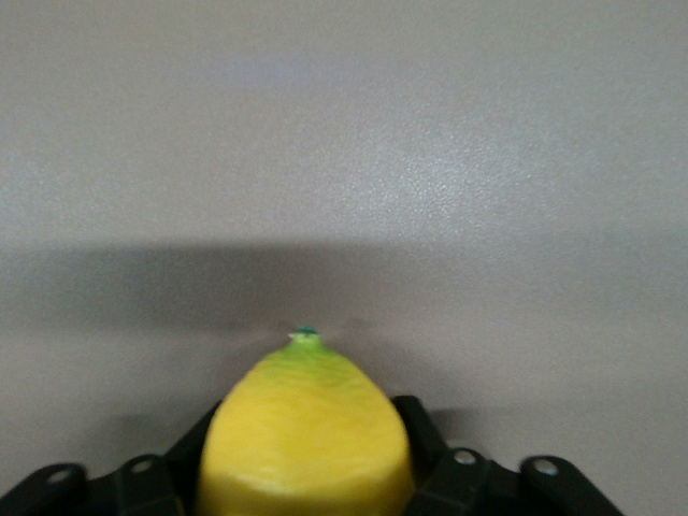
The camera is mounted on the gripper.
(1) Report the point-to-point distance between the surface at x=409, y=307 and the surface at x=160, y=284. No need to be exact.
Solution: 88 mm.
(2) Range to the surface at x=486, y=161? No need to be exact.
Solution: 145 mm.
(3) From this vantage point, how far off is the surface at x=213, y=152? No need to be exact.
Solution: 144 mm.
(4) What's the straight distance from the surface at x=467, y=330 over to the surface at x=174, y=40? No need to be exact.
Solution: 144 mm.
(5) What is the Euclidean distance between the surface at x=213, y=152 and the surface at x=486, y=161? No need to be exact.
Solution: 95 mm.
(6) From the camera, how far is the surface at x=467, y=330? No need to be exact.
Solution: 149 mm.
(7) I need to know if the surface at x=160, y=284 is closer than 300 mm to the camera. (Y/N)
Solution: Y.
